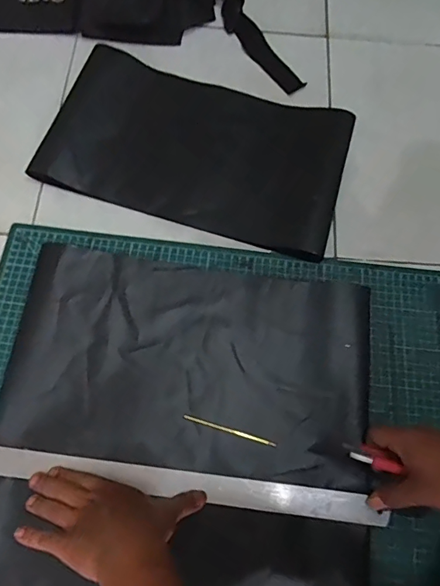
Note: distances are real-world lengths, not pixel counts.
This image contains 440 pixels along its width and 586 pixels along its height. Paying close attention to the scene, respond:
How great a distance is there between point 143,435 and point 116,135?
397 mm

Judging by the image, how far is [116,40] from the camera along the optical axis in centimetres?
71.9

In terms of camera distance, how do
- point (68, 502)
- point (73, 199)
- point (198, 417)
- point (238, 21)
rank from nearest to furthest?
point (68, 502)
point (198, 417)
point (73, 199)
point (238, 21)

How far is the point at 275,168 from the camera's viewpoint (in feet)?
2.090

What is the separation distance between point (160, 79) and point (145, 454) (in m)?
0.525

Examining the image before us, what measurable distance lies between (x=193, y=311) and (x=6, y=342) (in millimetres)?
223

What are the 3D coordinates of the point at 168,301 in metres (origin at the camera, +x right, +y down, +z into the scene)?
(-0.062, 0.010, 0.549)

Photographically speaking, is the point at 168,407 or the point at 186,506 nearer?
the point at 186,506

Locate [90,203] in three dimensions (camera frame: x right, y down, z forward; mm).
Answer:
(-171, -119, 608)

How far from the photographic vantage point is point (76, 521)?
413mm

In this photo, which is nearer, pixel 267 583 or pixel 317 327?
pixel 267 583

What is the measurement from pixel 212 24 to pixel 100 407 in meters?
0.613

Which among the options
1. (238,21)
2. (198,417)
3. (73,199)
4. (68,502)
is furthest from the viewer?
(238,21)

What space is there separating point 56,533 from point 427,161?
2.264 ft

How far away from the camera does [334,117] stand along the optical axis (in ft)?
2.168

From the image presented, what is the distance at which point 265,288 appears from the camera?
1.813ft

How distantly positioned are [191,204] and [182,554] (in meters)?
0.411

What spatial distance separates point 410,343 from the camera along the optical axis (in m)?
0.562

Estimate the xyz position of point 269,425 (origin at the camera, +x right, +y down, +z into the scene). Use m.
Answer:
(0.056, 0.149, 0.515)

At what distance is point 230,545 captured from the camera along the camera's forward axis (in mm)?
473

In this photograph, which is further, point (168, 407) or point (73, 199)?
point (73, 199)

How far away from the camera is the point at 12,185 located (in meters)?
0.610

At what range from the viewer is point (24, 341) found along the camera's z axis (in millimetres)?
540
